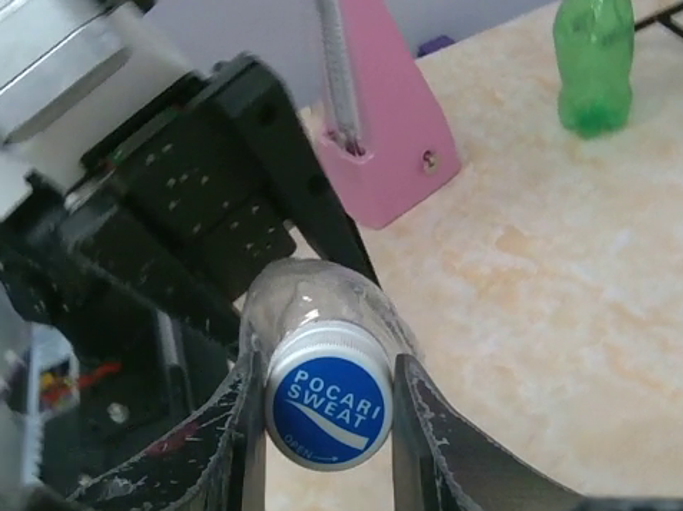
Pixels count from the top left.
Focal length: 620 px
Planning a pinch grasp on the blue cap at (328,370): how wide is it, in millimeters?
Around 25 mm, I'd say.
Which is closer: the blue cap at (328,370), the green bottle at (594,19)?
The blue cap, by the look of it.
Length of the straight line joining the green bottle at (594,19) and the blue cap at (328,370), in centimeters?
Straight line: 44.9 cm.
